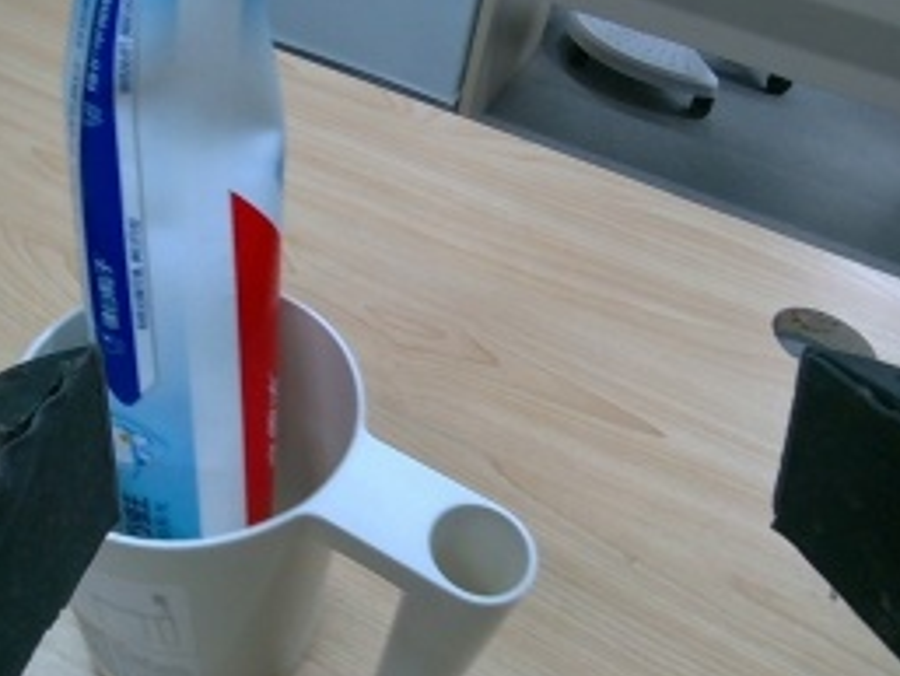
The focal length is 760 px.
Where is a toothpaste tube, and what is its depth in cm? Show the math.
Pixel: (173, 71)
Opposite edges: (82, 224), (278, 224)
Size in the image = 278 - 82 = 196 px
Physical size ~ 4.1 cm
Depth = focal length * physical size / size in the image = 760 * 4.1 / 196 = 15.9 cm
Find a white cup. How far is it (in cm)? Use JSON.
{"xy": [194, 607], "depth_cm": 15.5}
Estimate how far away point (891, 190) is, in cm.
178.1
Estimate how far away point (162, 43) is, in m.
0.14
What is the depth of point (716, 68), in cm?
210.3
